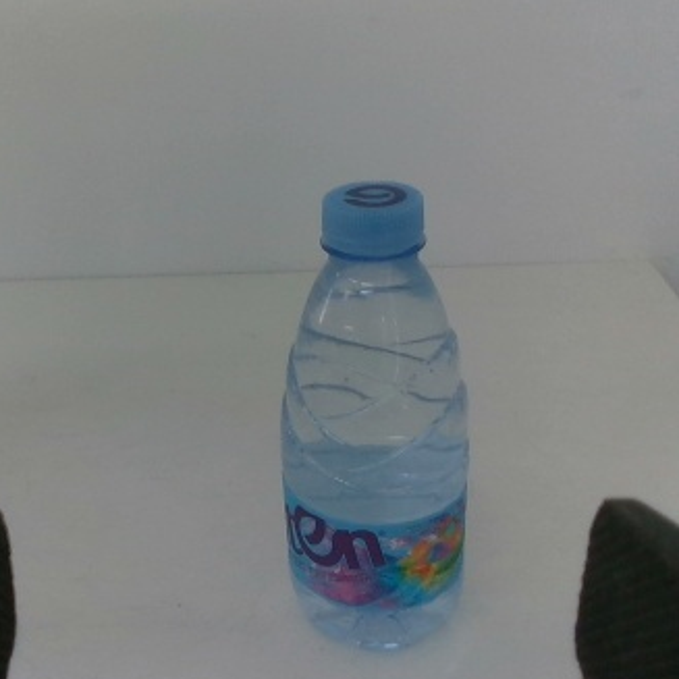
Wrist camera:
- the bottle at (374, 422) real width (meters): 0.060
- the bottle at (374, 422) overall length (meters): 0.162
